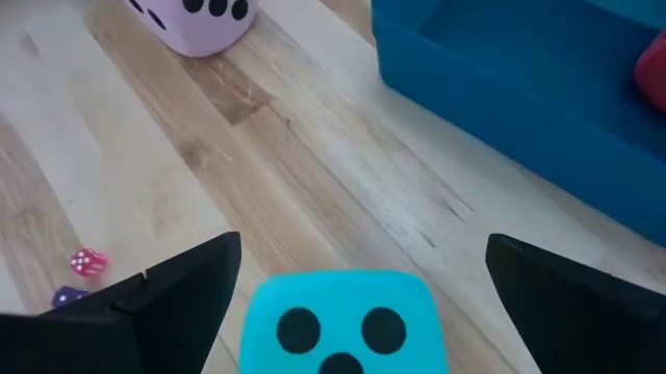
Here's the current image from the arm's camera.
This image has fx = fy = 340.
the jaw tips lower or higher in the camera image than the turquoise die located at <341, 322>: Higher.
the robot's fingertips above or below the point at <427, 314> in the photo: Above.
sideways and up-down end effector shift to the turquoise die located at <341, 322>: Left by 7 millimetres, then down by 37 millimetres.
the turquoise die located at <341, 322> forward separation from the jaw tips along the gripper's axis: 6 millimetres.
